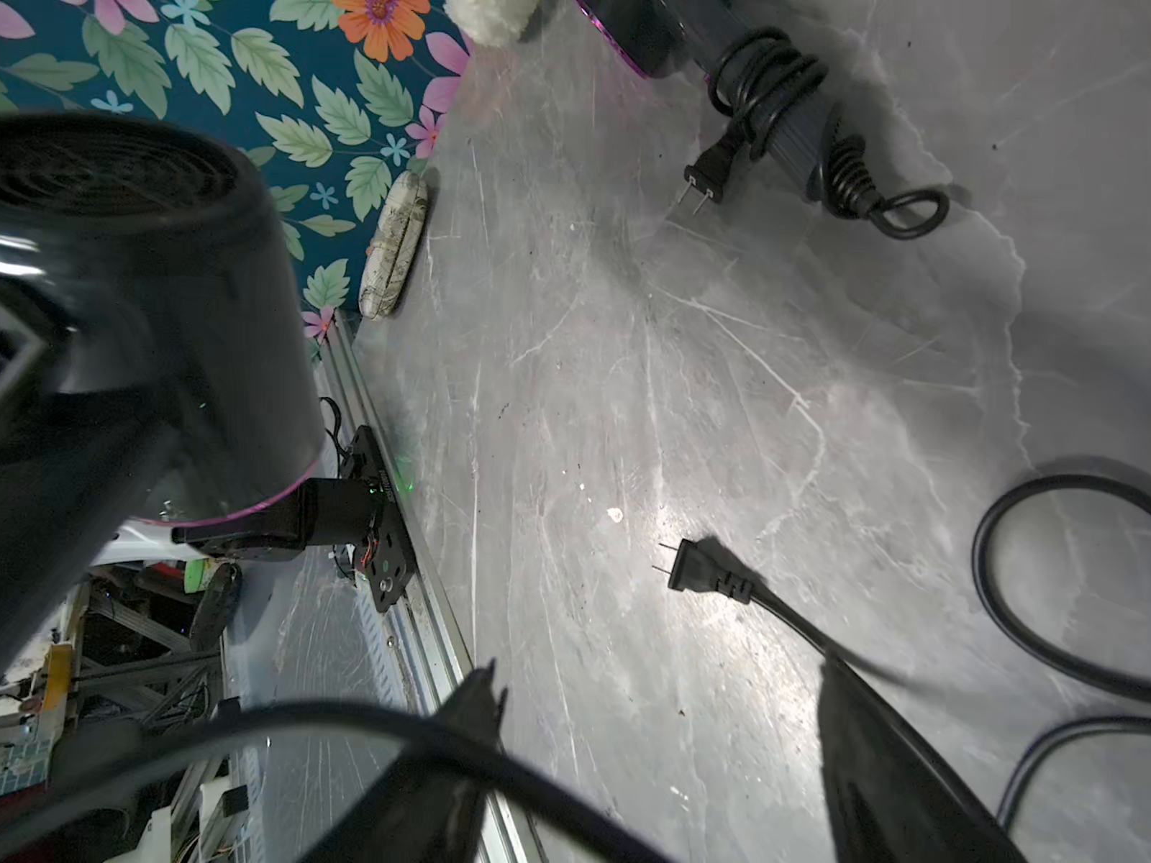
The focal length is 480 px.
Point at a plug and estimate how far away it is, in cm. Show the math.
Location: (697, 577)
Edge pixels: (674, 563), (750, 579)
Size in the image = √((750 − 674)² + (579 − 563)²) = 78 px
Real size ≈ 4.5 cm
Distance from the camera = focal length × real size / size in the image = 480 × 4.5 / 78 = 27.7 cm
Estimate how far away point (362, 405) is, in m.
0.60
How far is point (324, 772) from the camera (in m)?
0.53
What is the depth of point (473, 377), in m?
0.45
